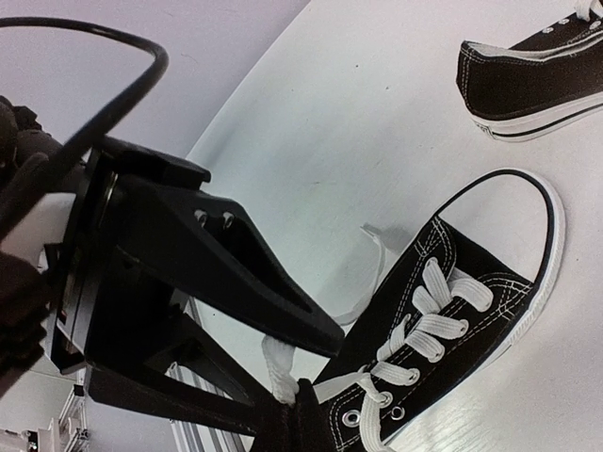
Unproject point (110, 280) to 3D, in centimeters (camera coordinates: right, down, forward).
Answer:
(-6.2, 1.8, 9.7)

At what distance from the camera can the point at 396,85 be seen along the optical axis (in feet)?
0.929

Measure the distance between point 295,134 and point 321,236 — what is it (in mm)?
147

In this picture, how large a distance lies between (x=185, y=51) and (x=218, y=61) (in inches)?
2.56

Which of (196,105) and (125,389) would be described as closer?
(125,389)

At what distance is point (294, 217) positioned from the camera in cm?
31.7

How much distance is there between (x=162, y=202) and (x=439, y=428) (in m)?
0.192

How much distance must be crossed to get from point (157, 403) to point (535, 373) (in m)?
0.185

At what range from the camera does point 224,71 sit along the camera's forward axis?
0.548m

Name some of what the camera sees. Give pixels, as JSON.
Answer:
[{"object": "white lace", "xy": [276, 363]}]

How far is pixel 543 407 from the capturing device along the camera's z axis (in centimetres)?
12.1

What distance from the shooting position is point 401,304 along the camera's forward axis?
0.171m

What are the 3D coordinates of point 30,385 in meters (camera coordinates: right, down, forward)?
(-1.373, 0.825, 1.158)

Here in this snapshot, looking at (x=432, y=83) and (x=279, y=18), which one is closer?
(x=432, y=83)

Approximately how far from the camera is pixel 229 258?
0.318 feet

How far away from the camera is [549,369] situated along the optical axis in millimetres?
127

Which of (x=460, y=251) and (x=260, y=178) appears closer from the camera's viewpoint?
(x=460, y=251)

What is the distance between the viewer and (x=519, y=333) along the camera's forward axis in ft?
0.434
